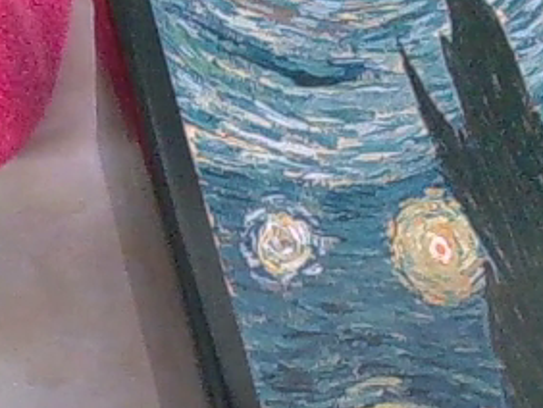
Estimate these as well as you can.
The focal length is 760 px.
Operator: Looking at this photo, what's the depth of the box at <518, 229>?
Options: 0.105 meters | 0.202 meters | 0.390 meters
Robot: 0.105 meters
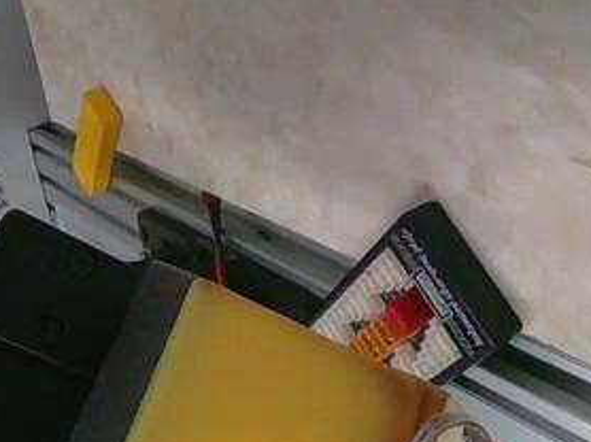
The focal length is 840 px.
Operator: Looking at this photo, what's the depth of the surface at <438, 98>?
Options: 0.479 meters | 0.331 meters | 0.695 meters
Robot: 0.331 meters
